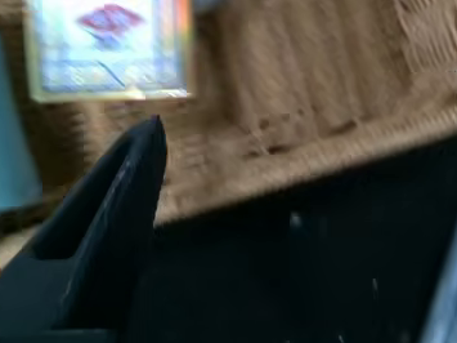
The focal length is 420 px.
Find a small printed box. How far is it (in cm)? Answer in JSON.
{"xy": [107, 17], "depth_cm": 15.7}
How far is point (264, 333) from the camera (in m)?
0.219
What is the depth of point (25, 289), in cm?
6.7
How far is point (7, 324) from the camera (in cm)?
6.1
